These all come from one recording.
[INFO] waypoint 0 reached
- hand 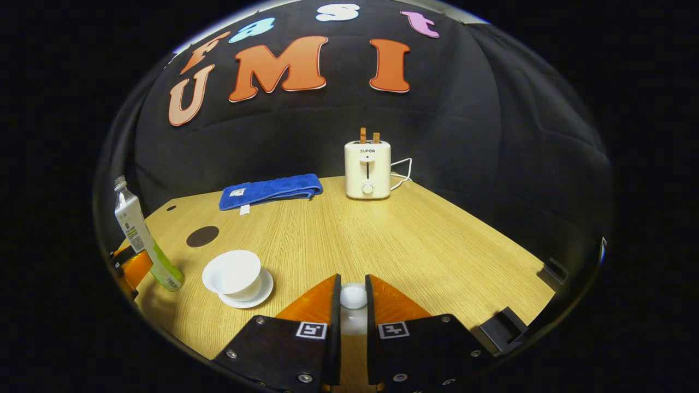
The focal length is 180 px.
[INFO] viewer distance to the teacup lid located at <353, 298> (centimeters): 11.6
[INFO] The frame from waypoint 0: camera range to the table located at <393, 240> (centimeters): 29.2
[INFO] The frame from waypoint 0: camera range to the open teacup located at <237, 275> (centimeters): 15.6
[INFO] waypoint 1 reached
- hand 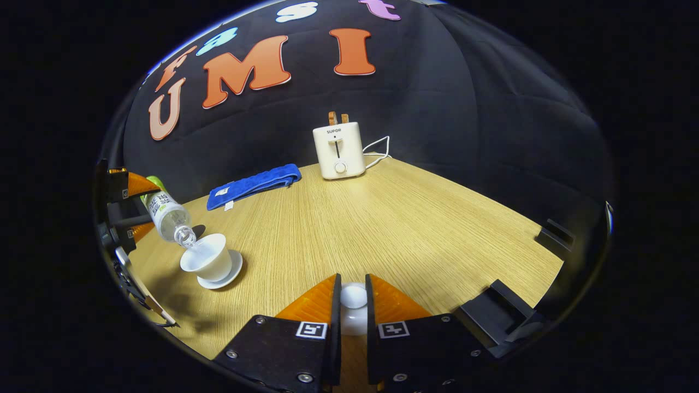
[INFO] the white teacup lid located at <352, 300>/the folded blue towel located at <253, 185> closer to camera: white teacup lid
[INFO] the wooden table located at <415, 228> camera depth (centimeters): 22.4
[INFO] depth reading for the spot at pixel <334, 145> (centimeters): 43.0
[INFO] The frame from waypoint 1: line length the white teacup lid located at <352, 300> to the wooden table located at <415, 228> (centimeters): 14.9
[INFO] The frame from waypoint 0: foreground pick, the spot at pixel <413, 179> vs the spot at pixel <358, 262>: spot at pixel <358, 262>
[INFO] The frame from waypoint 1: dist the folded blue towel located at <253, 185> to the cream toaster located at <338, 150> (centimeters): 29.3
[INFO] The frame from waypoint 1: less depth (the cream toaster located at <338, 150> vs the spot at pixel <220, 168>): cream toaster located at <338, 150>
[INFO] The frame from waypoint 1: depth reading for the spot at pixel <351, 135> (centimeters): 42.5
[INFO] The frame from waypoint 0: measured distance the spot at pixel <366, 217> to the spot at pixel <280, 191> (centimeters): 27.9
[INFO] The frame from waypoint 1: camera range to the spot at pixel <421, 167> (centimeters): 73.7
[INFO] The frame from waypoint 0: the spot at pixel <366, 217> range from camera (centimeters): 38.4
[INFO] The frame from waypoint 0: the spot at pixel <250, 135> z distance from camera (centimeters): 52.8
